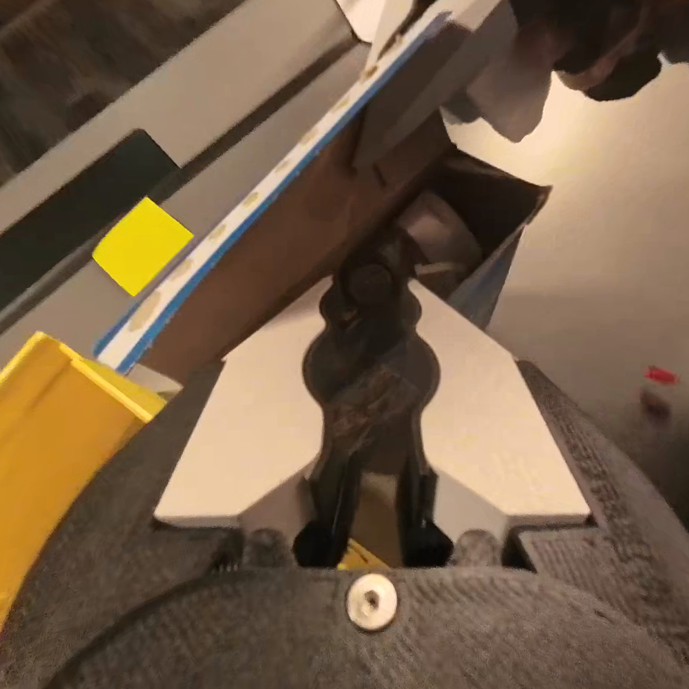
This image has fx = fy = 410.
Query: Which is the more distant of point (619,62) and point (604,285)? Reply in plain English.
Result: That's point (604,285).
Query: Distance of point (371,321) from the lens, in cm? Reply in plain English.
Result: 14.2 centimeters from the camera.
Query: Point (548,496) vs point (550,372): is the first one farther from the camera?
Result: no
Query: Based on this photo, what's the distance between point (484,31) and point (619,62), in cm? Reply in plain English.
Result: Straight line: 10.1 centimeters.
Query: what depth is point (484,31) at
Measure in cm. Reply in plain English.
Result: Somewhere near 11.0 centimeters.
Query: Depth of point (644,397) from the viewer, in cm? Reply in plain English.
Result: That's 25.1 centimeters.
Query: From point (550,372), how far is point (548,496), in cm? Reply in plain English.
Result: 23.3 centimeters
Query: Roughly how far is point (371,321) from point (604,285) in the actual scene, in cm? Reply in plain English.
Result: Estimated: 22.7 centimeters.
